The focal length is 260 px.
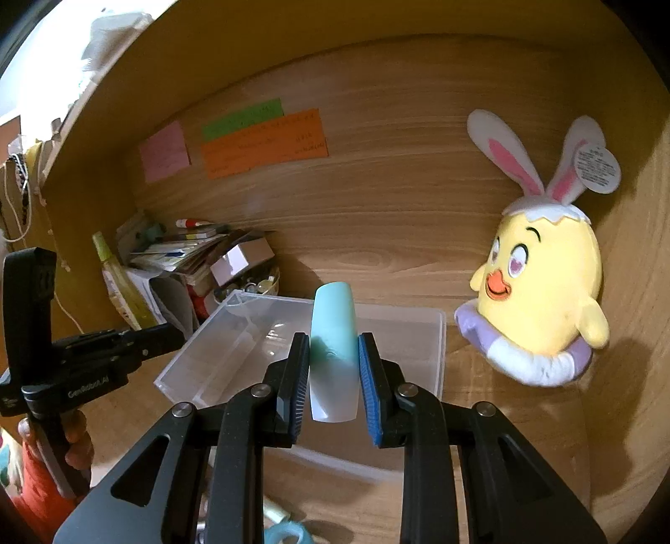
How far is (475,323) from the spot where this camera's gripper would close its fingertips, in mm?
154

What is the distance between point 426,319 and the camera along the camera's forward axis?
24.4cm

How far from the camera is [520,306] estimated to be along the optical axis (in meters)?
0.175

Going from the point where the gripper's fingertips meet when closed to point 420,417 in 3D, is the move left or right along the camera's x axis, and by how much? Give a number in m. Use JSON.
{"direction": "right", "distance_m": 0.025}

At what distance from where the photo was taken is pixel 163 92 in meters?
0.220

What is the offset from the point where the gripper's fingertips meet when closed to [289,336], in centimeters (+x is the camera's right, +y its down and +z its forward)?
(-5.6, 4.1, 20.5)

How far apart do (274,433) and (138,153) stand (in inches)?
22.32

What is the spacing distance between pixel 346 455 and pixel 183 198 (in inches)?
18.49

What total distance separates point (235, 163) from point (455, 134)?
0.301 m

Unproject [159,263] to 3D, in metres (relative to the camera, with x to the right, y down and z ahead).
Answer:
(-0.249, -0.021, 0.318)

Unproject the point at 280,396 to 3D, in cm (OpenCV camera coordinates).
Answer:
(-1.6, 3.8, 7.6)

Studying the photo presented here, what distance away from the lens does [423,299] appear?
0.367 m

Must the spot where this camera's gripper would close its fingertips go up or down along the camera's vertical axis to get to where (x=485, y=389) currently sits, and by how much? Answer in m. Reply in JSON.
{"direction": "down", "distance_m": 0.083}

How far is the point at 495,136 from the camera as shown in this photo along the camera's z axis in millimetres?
196

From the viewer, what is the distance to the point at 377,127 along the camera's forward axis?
25.9cm

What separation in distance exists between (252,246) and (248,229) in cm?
5.4

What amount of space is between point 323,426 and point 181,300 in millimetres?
279

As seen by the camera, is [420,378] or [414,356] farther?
[414,356]

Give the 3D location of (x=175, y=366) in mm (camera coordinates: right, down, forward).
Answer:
(-166, 95, 229)

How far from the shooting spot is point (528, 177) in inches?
7.48

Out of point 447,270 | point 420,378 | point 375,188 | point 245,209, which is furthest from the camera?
point 245,209

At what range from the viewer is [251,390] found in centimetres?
7.8

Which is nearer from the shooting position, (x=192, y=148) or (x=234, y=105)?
(x=234, y=105)

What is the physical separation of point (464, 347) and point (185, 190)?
49.9 cm

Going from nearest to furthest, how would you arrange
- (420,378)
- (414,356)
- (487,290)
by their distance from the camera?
(487,290) < (420,378) < (414,356)

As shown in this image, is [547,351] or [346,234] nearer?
[547,351]

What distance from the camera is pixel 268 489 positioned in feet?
0.576
